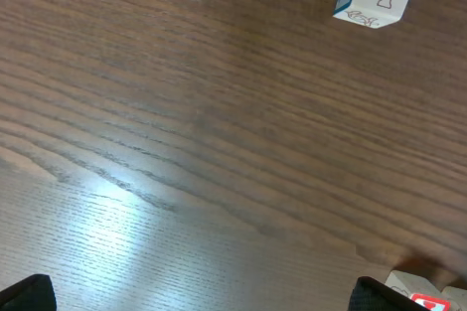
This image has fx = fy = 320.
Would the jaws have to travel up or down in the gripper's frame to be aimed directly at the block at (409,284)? down
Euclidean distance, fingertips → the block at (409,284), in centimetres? 22.5 centimetres
